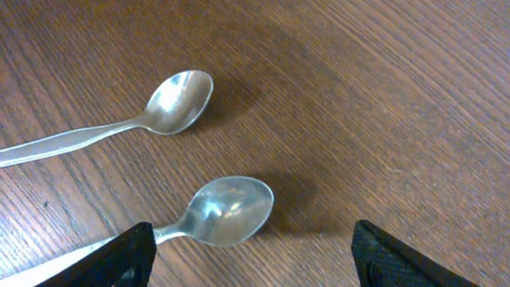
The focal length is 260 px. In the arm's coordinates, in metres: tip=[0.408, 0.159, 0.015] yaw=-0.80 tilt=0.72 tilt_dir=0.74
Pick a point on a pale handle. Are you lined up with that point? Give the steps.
Pale handle: at (69, 140)
Where the gripper would land, going straight down: (252, 234)
Offset right in the image ~ -0.089 m
Offset up in the image ~ 0.040 m
Image right, in the arm's axes = (cos(yaw), sin(yaw)) = (cos(-0.80), sin(-0.80)) = (0.697, -0.717)
Image up, in the arm's axes = (-sin(yaw), cos(yaw)) = (0.717, 0.697)
Move = offset right * image right + offset up * image up = -0.089 * (0.697, -0.717) + 0.040 * (0.717, 0.697) = (-0.033, 0.092) m
Target = tip + move = (0.408, 0.159) + (-0.033, 0.092) = (0.375, 0.251) m
Distance to move = sqrt((-0.033)**2 + 0.092**2) = 0.098 m
Lined up (within 0.02 m)? 0.098 >= 0.02, so no
